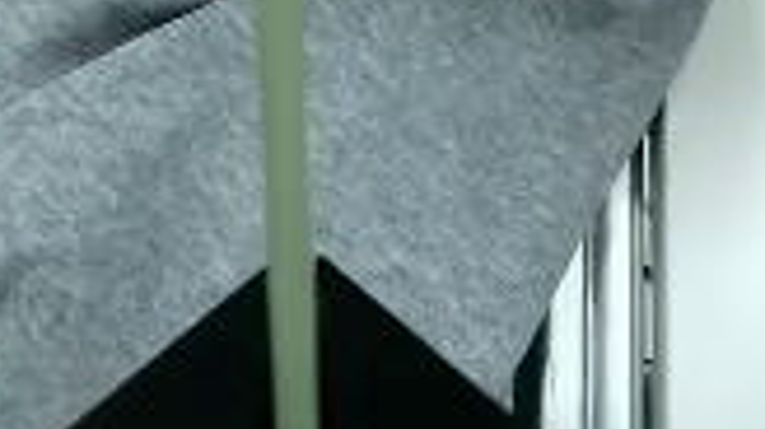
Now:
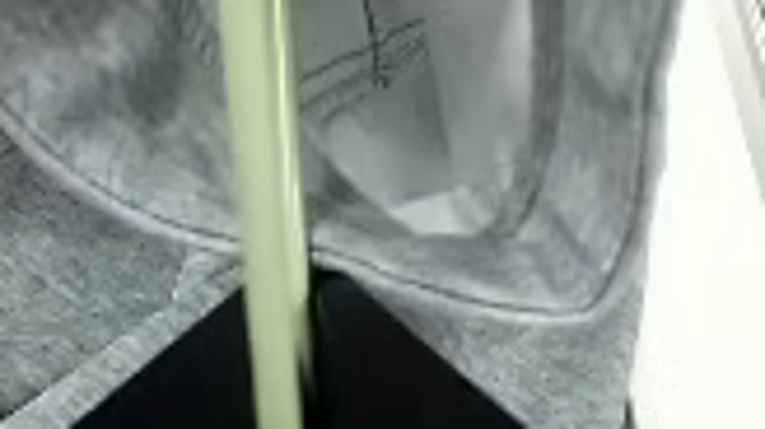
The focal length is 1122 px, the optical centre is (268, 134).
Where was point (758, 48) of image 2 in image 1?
out of view
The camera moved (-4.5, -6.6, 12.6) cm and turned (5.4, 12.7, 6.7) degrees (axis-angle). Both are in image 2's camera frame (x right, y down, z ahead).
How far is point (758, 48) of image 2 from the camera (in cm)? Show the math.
Same point in image 1: out of view, so can't triangulate
Depth ≈ 35.8 cm
